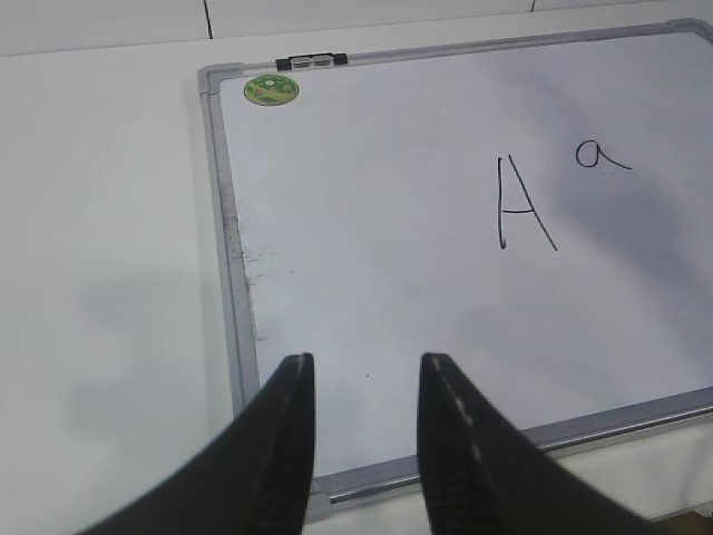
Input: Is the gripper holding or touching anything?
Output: No, it looks empty.
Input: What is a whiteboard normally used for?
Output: It is used for writing or drawing with markers that can be wiped off.
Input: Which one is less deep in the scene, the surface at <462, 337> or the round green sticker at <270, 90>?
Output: surface at <462, 337>
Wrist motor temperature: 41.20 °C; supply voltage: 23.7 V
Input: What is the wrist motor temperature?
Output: The wrist motor temperature is 41.20 °C.
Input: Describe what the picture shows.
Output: A grey-framed whiteboard with a handwritten capital A and small a on it lies on a white surface, with two dark gripper fingers in front.
